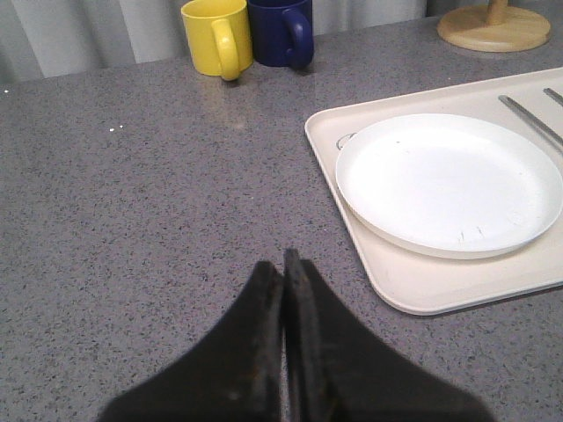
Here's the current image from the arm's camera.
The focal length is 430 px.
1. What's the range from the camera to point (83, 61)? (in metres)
0.655 m
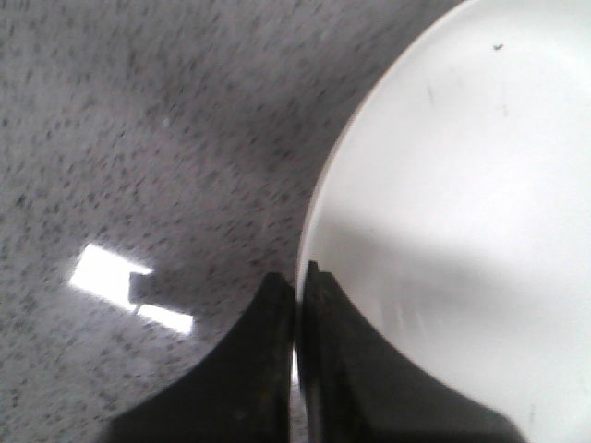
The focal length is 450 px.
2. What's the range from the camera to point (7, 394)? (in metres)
0.182 m
